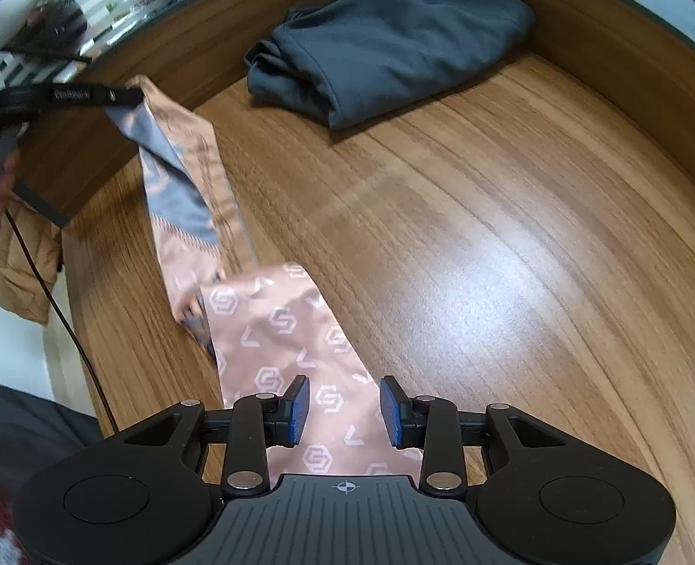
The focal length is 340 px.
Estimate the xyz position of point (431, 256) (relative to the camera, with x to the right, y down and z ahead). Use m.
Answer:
(0.056, -0.018, 0.221)

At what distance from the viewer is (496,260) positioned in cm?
21.1

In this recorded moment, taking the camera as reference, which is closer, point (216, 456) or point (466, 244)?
point (216, 456)

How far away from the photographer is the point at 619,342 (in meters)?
0.172

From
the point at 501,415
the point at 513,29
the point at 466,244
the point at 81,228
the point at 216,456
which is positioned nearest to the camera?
the point at 501,415

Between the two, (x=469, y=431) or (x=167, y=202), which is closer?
(x=469, y=431)

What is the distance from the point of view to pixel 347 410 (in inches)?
7.56

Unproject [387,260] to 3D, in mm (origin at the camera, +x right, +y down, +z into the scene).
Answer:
(27, -15, 226)

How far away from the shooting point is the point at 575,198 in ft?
0.715

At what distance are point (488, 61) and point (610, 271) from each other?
22.8 cm

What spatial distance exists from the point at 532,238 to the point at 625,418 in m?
0.143

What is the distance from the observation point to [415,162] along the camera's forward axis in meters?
0.254

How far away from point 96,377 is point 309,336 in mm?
204

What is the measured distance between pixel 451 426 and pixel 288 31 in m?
0.379

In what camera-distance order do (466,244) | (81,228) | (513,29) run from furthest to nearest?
(81,228)
(513,29)
(466,244)

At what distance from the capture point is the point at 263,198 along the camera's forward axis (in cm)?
26.6

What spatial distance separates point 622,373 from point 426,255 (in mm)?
162

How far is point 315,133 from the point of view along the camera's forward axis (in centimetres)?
28.6

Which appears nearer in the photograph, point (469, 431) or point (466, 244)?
point (469, 431)

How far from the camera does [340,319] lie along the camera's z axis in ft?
0.706

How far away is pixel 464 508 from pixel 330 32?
36.6 centimetres

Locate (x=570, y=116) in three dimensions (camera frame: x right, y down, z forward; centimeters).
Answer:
(21.7, -16.7, 25.1)

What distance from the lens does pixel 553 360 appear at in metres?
0.179
